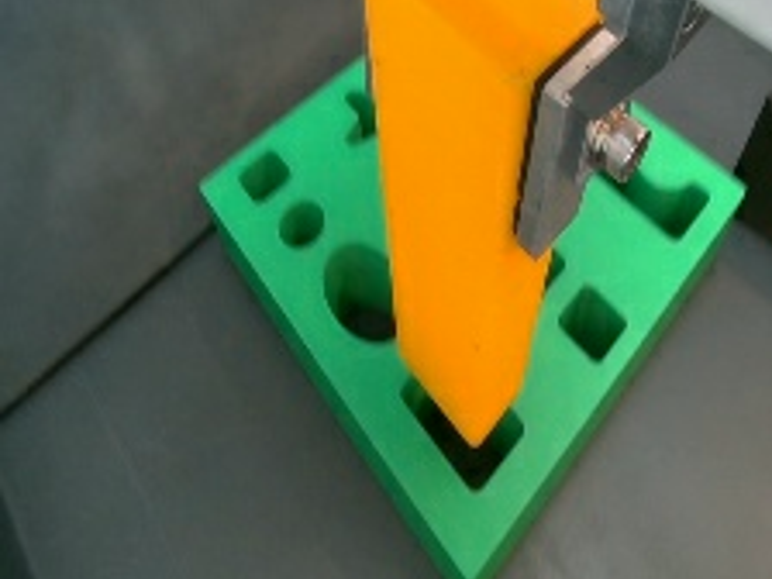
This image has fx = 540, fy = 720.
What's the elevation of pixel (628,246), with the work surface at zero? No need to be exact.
Its height is 5 centimeters.
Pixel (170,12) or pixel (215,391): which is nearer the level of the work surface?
It's pixel (215,391).
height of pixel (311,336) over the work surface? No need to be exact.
It's 5 centimeters up.
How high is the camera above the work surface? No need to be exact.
The camera is at 28 centimeters.
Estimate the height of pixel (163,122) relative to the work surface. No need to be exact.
It's 5 centimeters up.
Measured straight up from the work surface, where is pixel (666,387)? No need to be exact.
It's 0 centimeters up.
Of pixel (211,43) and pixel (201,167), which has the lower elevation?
It's pixel (201,167).
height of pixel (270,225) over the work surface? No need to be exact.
It's 5 centimeters up.
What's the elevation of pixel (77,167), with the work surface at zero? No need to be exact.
It's 6 centimeters up.
